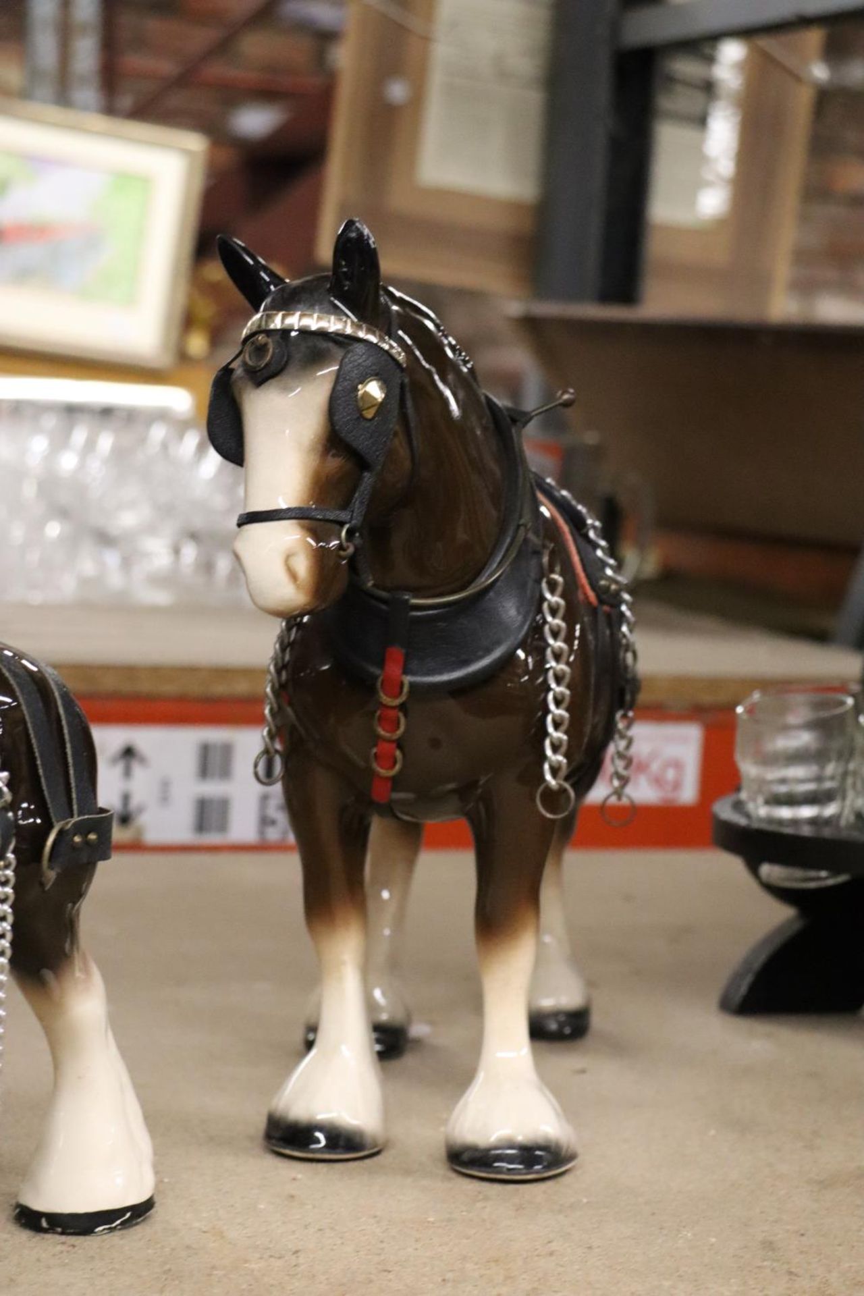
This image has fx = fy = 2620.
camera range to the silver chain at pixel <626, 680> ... 86cm
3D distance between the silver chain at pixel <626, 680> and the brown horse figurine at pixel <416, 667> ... 11cm
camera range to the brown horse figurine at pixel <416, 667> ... 77cm
